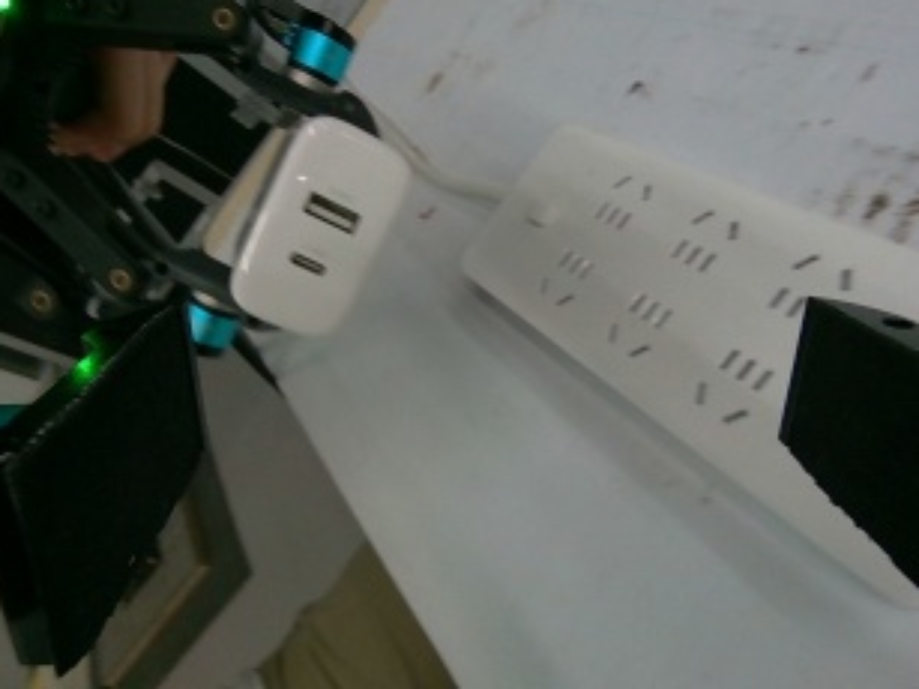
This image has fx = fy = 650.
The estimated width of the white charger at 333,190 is three centimetres.
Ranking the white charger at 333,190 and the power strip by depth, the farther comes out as the power strip.
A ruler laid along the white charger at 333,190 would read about five centimetres.
